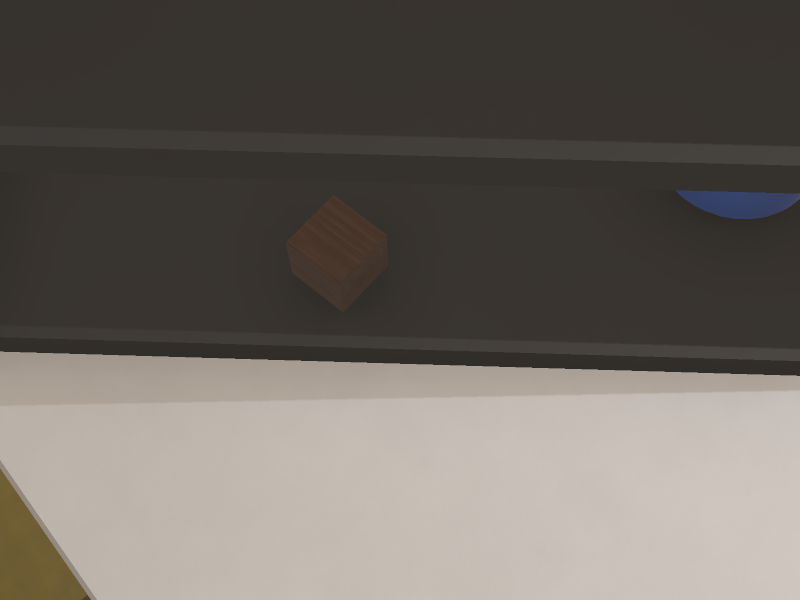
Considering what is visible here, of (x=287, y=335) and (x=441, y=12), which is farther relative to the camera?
(x=287, y=335)

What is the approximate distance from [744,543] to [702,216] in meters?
0.139

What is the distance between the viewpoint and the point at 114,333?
0.487 metres

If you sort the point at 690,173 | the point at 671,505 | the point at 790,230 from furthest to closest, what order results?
1. the point at 790,230
2. the point at 671,505
3. the point at 690,173

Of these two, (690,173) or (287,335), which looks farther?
(287,335)

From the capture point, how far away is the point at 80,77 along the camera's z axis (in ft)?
1.185

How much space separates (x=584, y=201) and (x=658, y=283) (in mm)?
49

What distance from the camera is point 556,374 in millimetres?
494

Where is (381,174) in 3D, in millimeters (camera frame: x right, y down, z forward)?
(-6, -38, 359)

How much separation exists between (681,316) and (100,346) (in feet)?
0.792

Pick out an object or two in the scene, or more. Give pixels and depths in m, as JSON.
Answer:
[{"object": "block", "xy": [338, 253], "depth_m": 0.469}]

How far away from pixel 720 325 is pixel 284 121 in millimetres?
222

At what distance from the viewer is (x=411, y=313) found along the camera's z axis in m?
0.489

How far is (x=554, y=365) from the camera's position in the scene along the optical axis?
0.492m

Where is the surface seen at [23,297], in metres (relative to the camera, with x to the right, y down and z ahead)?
(-0.158, -0.001, 0.494)

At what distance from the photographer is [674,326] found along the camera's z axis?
1.593ft

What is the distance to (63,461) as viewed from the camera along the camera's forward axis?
48.0 cm

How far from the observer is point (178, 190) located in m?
0.515
